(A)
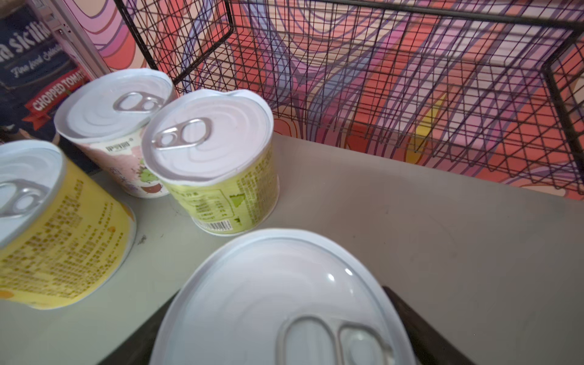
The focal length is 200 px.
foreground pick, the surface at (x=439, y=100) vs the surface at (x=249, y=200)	the surface at (x=249, y=200)
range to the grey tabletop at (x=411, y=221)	14.4 cm
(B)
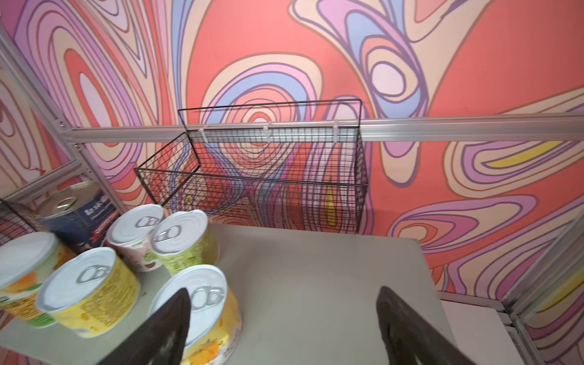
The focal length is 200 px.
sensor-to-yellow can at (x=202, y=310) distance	19.0 cm
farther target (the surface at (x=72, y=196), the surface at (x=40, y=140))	the surface at (x=40, y=140)
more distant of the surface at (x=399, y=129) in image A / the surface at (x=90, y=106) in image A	the surface at (x=399, y=129) in image A
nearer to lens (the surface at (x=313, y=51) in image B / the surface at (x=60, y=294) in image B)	the surface at (x=60, y=294) in image B
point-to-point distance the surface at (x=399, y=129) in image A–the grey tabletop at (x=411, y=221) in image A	26.3 cm
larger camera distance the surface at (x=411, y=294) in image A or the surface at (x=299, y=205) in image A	the surface at (x=299, y=205) in image A
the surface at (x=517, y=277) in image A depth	12.1 cm
